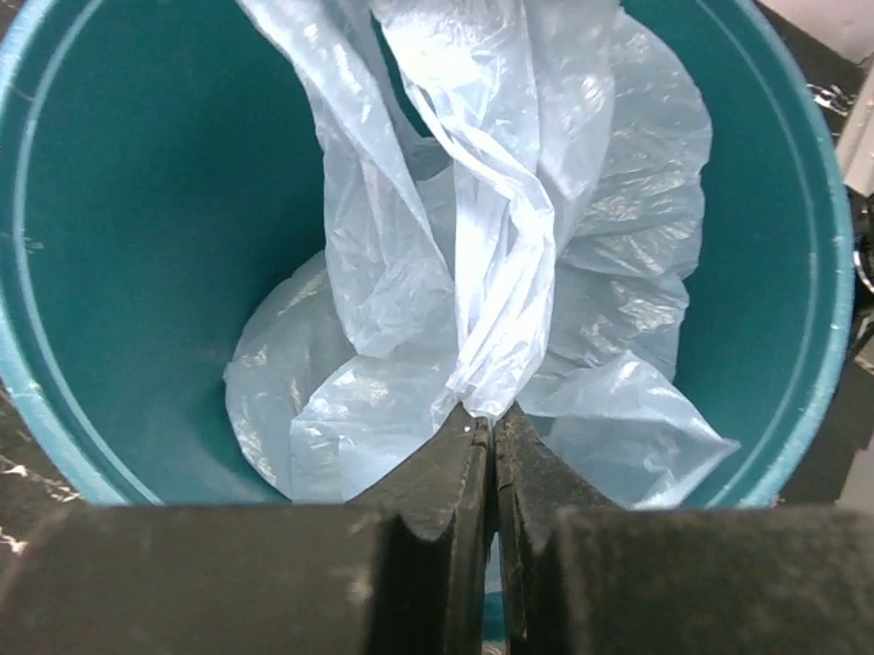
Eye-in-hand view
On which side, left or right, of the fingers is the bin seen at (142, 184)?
left

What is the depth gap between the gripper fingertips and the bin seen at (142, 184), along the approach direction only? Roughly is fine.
approx. 8 centimetres

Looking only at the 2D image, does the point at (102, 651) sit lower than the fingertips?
yes

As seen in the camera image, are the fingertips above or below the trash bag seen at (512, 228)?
below

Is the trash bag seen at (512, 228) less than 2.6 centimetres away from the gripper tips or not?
no

